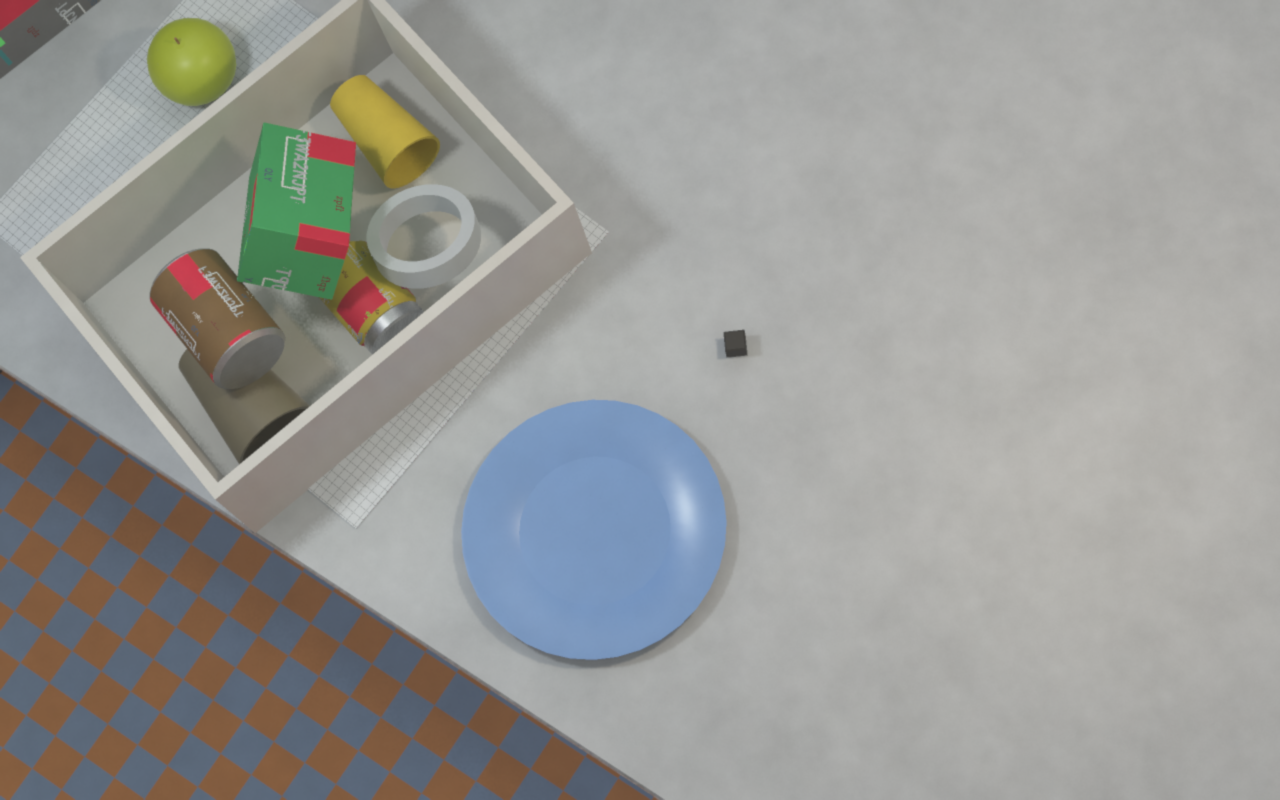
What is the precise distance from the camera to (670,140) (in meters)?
1.997

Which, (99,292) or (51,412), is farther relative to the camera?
(51,412)

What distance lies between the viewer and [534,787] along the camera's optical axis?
254.2 cm

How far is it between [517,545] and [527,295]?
23.0 centimetres

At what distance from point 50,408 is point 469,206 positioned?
105.9 cm

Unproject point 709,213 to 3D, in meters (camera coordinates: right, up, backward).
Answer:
(0.064, 0.172, -1.971)

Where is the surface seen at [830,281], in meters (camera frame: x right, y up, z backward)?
(0.173, 0.108, -1.937)

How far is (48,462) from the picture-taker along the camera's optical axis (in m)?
2.739

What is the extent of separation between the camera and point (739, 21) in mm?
2026

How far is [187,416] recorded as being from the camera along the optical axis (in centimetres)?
196.6

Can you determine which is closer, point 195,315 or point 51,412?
point 195,315

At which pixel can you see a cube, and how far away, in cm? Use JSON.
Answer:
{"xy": [735, 343], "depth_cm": 190.9}

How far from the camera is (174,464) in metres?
1.956

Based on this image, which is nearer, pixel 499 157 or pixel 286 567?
pixel 499 157

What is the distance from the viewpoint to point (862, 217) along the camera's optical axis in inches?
76.86

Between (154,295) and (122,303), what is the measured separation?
0.505ft

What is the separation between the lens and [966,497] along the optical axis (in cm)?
186.3

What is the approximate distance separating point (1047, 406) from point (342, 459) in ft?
2.080

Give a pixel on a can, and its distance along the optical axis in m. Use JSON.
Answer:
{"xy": [217, 318], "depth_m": 1.834}
